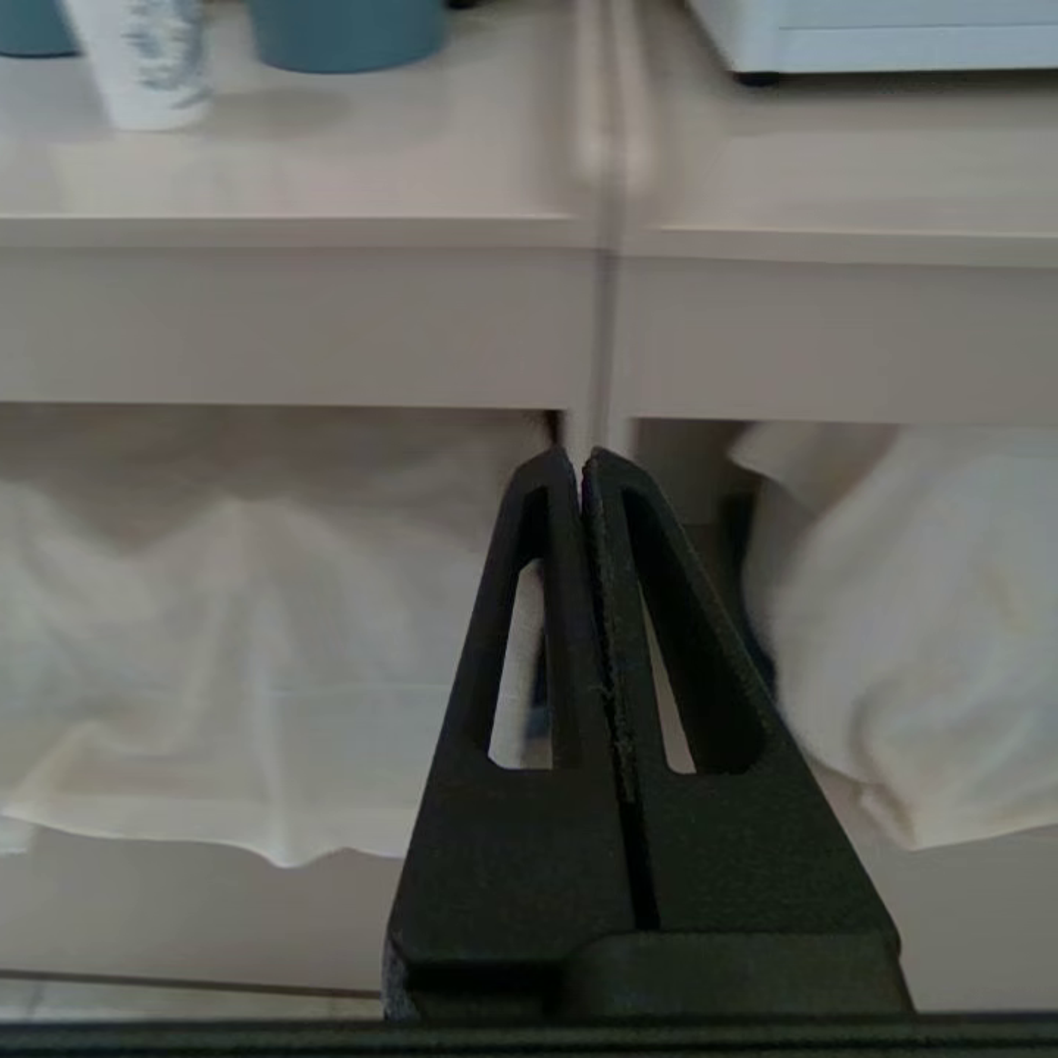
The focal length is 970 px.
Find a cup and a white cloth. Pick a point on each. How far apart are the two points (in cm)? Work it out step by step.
Cup: pixel (153, 75), depth ≈ 47.0 cm
White cloth: pixel (88, 619), depth ≈ 73.5 cm
Difference across the image ≈ 32.6 cm
Depth difference = 73.5 - 47.0 = 26.5 cm
Distance = √(difference across the image² + depth difference²) = √(32.6² + 26.5²) = 42.0 cm
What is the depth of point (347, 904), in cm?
86.3
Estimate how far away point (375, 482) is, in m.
0.72
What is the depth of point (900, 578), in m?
0.66
